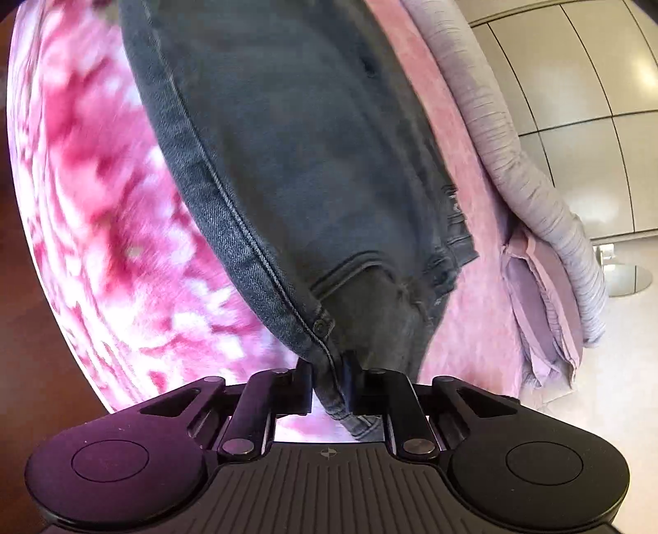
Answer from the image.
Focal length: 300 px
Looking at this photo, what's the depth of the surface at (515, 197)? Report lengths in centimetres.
approx. 63.1 cm
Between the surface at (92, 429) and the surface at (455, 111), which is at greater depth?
the surface at (455, 111)
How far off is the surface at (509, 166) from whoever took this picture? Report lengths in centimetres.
approx. 60.5 cm
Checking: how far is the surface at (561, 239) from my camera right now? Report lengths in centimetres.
approx. 59.4 cm
